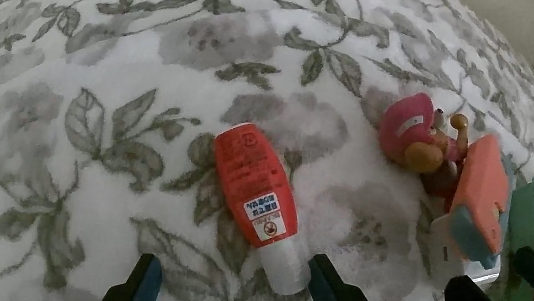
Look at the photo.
Estimate, in the real 3D scene, the distance from the white cap @ (285,265) to the floral bedspread @ (41,129).
15.2 cm

Planning a pinch grasp on the white cap @ (285,265): how wide is it?
1.9 cm

